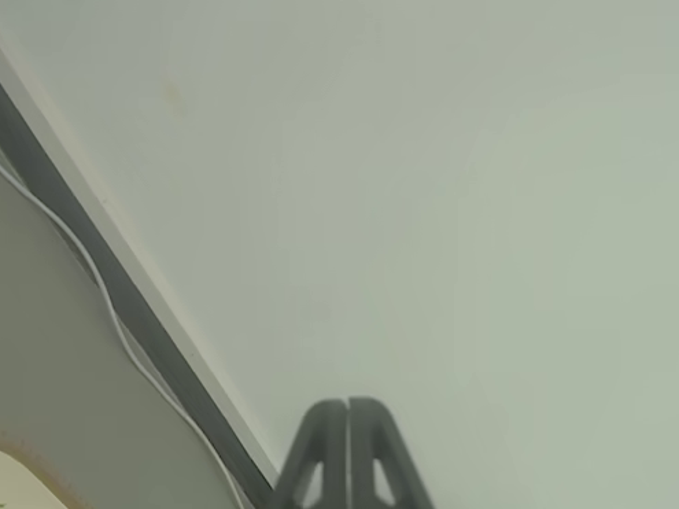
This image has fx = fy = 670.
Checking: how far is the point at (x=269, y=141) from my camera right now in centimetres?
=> Approx. 72.6 cm.
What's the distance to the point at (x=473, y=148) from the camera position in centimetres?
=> Approx. 68.9 cm.
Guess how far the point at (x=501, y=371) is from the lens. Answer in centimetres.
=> Approx. 77.9 cm.
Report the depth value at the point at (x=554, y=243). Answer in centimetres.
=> Approx. 71.1 cm.
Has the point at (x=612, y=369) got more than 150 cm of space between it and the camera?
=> Nope.
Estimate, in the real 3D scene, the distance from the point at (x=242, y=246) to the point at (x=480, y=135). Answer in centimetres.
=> Approx. 28.9 cm.
